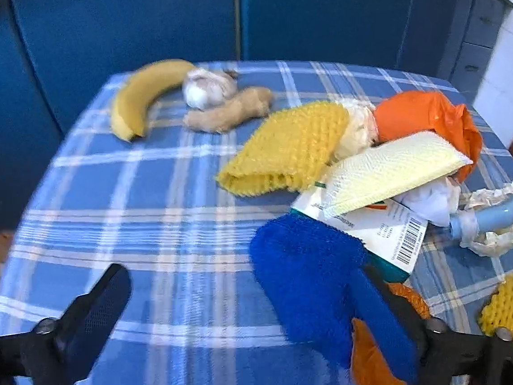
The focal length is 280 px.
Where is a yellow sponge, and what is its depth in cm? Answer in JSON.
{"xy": [291, 147], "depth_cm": 16.7}
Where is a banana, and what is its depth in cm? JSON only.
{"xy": [151, 80], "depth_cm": 28.1}
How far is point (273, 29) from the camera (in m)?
0.472
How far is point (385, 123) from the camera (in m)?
0.193
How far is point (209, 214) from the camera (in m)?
0.195
